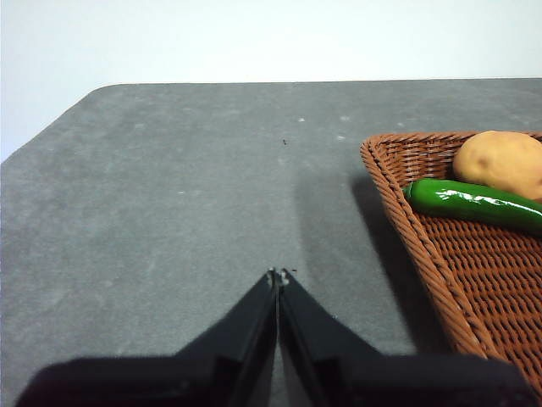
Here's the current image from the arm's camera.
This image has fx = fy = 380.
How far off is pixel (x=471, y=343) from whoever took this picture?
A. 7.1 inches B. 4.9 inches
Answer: A. 7.1 inches
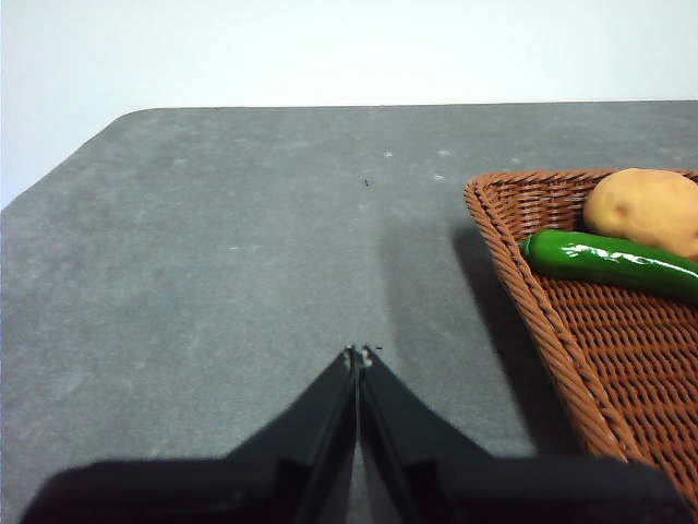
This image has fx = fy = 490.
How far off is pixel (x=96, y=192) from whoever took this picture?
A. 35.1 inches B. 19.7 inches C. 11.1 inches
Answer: B. 19.7 inches
